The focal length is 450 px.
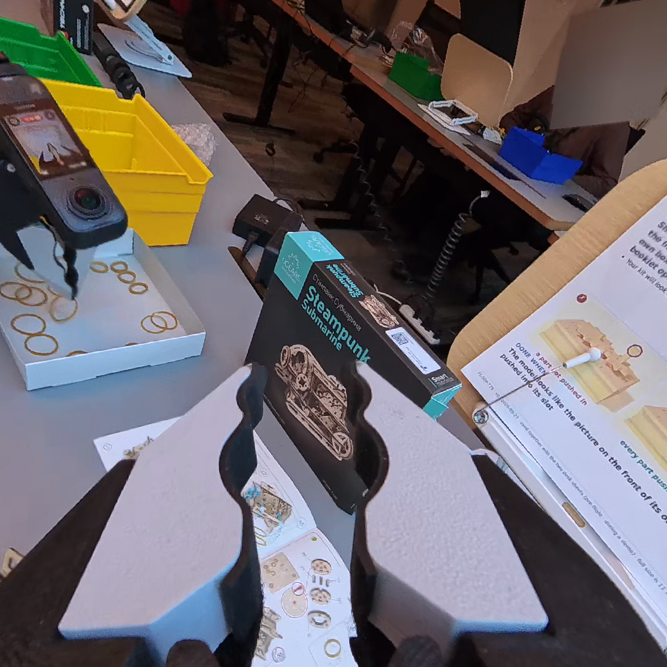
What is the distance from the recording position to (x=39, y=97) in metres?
0.309

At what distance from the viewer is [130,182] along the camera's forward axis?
0.514 m

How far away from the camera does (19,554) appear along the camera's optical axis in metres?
0.274

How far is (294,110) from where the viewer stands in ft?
12.760

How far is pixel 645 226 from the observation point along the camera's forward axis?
1.116 ft

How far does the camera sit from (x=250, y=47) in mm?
4659

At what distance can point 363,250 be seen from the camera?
8.322ft

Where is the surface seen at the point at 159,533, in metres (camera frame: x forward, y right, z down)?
(0.071, -0.030, 0.035)

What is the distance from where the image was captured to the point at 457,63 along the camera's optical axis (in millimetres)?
2060

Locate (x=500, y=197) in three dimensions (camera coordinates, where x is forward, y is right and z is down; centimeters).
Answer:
(178.9, 60.5, -46.9)

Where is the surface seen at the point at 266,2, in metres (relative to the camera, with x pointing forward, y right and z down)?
(2.836, -0.394, -1.795)

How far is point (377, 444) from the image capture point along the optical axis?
96mm
